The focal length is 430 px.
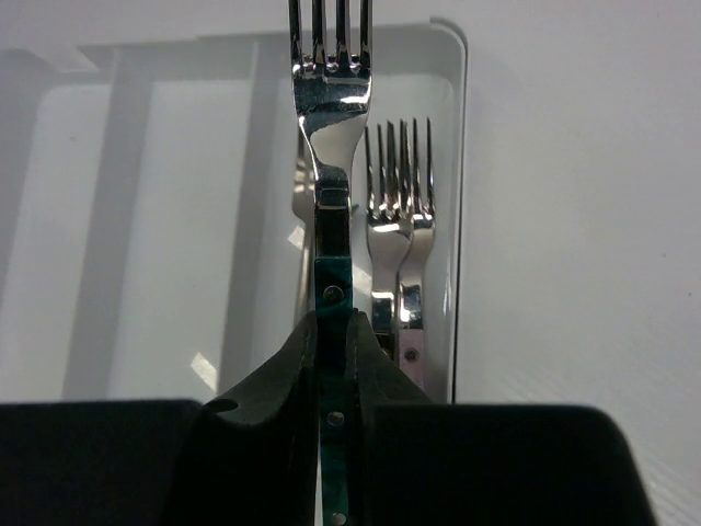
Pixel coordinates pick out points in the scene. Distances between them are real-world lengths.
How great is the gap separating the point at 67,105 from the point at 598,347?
327 millimetres

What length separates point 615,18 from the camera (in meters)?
0.218

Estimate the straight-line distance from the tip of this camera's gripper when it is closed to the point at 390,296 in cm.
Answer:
6.0

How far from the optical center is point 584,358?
19.7 centimetres

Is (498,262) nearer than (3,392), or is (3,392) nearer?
(498,262)

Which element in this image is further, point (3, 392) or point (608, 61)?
point (3, 392)

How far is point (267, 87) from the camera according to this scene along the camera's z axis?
23.8cm

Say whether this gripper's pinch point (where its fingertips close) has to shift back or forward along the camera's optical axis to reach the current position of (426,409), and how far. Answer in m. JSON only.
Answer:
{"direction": "back", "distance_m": 0.115}

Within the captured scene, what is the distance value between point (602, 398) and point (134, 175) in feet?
0.887

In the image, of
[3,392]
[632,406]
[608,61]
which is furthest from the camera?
[3,392]

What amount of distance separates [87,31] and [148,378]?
225 millimetres

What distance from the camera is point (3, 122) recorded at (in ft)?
0.894

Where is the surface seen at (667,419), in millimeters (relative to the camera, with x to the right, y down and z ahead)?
(138, 67, 187)

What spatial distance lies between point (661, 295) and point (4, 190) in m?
0.370

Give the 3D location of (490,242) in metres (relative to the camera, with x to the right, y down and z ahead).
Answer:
(0.067, -0.012, 0.212)

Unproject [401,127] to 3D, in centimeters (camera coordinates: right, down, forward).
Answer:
(2.5, -7.0, 21.9)

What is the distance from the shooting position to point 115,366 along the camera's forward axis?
0.768 ft

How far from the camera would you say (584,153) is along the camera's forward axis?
21.0 cm

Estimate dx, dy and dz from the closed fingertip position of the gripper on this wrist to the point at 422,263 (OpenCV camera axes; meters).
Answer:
(0.038, -0.020, 0.056)

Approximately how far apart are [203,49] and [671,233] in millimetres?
247

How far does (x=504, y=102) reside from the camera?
0.221 meters

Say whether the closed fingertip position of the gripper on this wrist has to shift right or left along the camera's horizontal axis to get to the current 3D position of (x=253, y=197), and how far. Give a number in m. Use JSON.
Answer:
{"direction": "left", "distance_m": 0.048}

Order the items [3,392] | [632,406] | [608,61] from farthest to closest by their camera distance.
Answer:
[3,392] > [608,61] > [632,406]

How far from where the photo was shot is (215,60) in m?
0.231

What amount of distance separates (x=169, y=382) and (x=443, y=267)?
0.154m

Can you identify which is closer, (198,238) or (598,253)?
(598,253)

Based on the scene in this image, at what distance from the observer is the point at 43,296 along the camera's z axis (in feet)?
0.822
